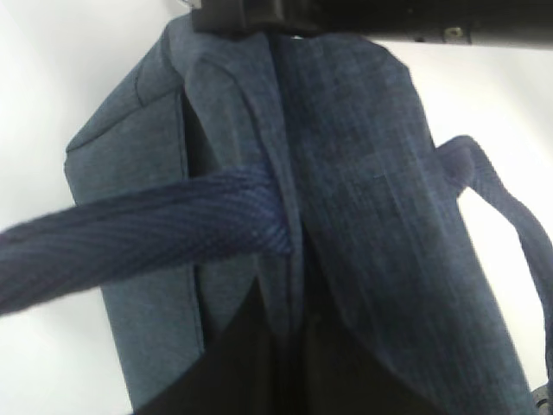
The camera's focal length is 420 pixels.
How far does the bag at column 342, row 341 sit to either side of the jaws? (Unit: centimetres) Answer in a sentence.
Laterally, the bag lies away from the gripper tips by 1.1 cm to the right.
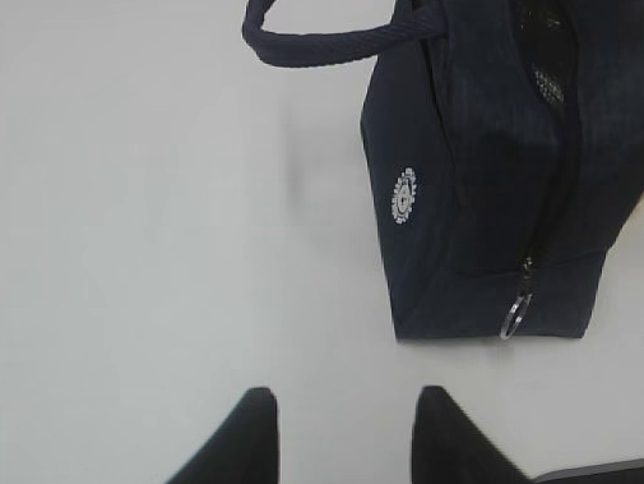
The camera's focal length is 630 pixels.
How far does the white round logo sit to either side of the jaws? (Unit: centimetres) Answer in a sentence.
Laterally, the white round logo lies away from the gripper tips by 4.2 cm to the right.
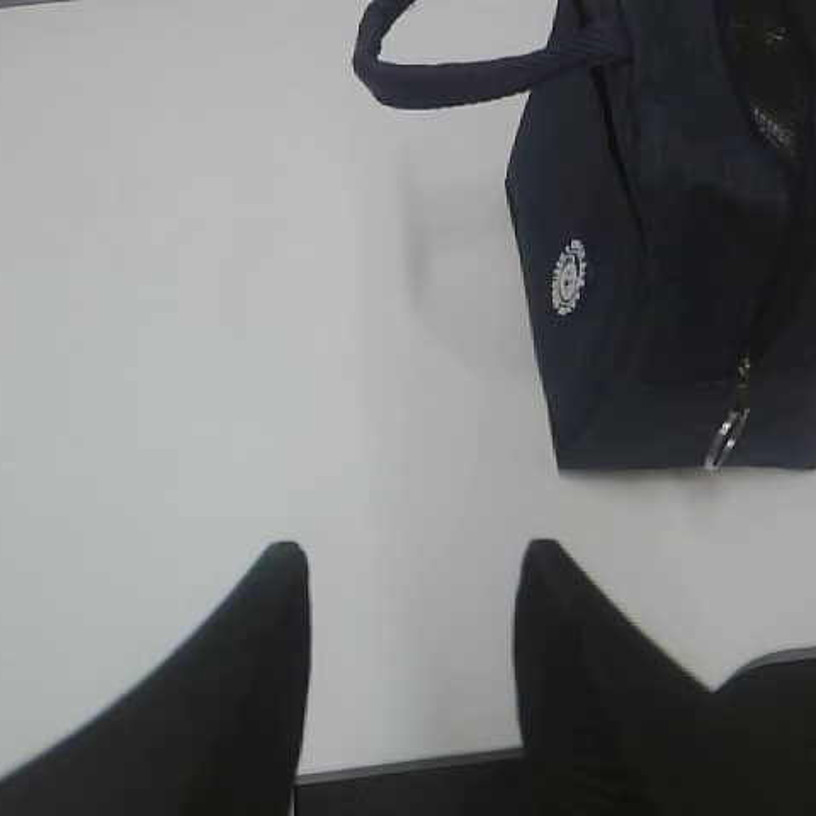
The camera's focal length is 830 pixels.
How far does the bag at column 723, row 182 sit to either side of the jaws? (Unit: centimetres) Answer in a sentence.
Laterally, the bag at column 723, row 182 lies away from the gripper tips by 10.4 cm to the right.
